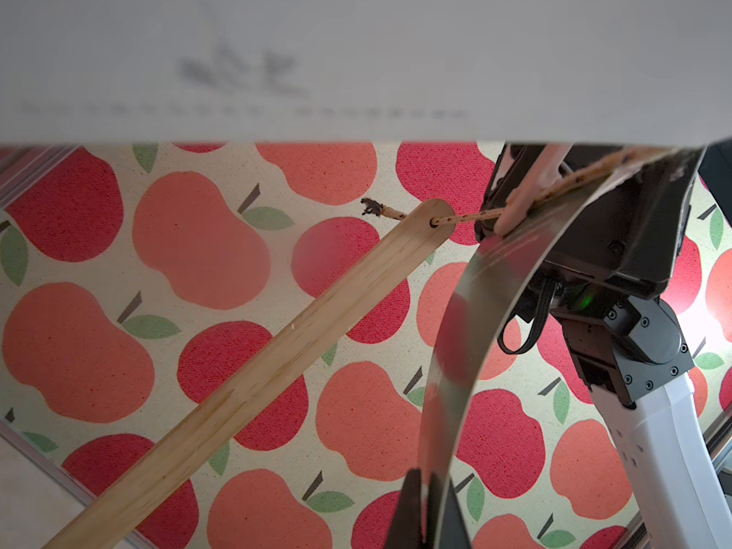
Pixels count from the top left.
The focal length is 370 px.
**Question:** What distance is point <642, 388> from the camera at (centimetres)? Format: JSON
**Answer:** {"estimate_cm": 22.6}

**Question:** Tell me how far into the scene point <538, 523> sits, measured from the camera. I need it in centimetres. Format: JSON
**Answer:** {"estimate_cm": 58.2}

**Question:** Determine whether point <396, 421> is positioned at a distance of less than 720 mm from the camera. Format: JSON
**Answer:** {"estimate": true}

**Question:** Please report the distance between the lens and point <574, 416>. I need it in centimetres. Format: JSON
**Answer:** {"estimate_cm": 57.5}

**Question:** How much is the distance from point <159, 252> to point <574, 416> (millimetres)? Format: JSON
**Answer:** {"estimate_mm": 667}

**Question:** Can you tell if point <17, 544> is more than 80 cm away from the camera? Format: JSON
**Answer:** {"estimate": false}

